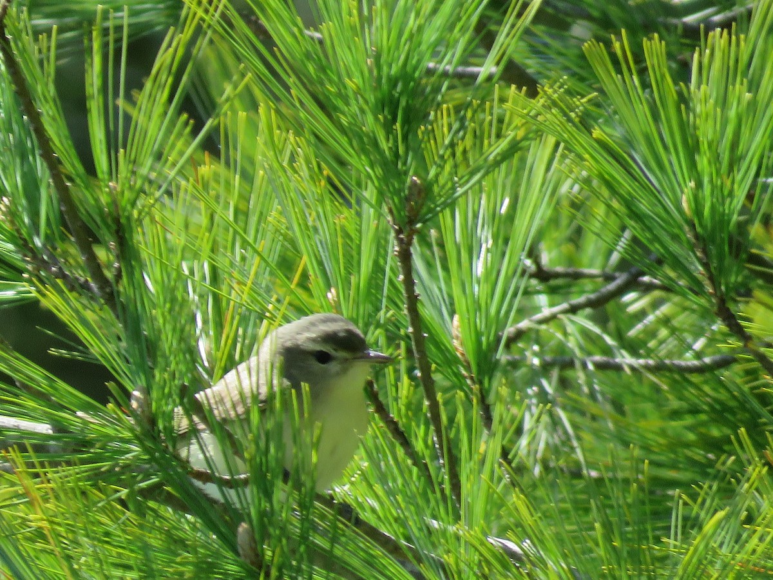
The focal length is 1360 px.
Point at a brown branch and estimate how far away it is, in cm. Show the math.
Position in the image: (417, 330)
Edge pixels: (412, 179), (458, 502)
Size in pixels = √((458 − 412)² + (502 − 179)²) = 326 px
Physical size ≈ 9.5 cm
Depth = focal length × physical size ÷ size in pixels = 1360 × 9.5 ÷ 326 = 39.6 cm
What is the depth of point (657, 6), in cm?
54.6
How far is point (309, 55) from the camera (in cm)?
39.3
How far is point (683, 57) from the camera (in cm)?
54.3
